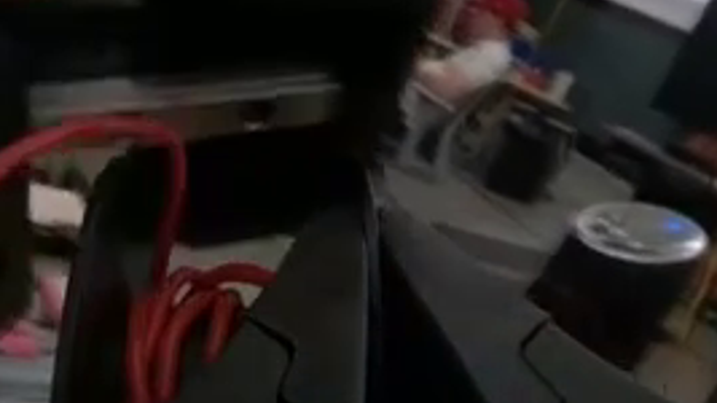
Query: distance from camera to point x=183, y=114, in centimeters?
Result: 13
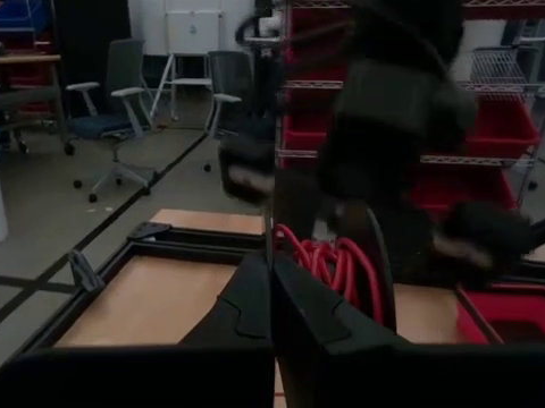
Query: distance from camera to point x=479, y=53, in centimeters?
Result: 196
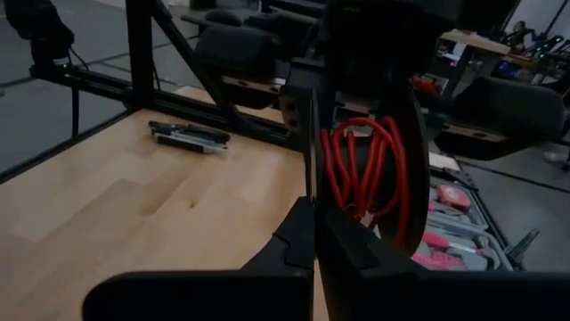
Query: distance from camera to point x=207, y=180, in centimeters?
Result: 47
